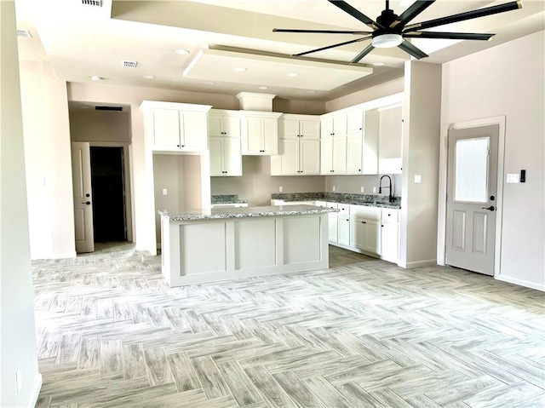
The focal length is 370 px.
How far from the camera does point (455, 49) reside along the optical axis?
472 cm

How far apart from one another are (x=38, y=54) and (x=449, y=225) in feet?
21.7

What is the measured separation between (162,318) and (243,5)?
132 inches

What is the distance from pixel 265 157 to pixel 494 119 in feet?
13.9

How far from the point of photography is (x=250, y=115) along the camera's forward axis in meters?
7.00

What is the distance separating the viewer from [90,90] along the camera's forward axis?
251 inches

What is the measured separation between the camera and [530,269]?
4375 millimetres

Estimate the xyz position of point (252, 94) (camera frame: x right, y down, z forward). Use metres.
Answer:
(-0.38, -2.09, 7.04)

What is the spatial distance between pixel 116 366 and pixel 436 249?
15.2 ft

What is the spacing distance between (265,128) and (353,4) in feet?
11.1

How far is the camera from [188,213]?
15.3 ft

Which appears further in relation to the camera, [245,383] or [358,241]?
[358,241]

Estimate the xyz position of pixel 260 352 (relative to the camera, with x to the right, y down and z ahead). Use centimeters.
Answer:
(-10, 115, 286)

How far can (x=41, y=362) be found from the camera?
271cm

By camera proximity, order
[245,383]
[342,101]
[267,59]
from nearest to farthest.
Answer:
[245,383], [267,59], [342,101]

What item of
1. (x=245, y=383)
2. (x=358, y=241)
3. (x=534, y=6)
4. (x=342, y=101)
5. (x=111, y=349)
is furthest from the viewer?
(x=342, y=101)

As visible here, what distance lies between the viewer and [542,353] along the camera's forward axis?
2805mm

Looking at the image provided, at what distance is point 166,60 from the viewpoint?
500 cm

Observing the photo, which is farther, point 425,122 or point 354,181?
point 354,181

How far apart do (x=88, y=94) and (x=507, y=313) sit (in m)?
6.77

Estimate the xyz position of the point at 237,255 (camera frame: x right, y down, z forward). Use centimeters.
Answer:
(-46, 68, 484)

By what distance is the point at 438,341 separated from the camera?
9.87 ft

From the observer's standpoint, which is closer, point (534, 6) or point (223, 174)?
point (534, 6)
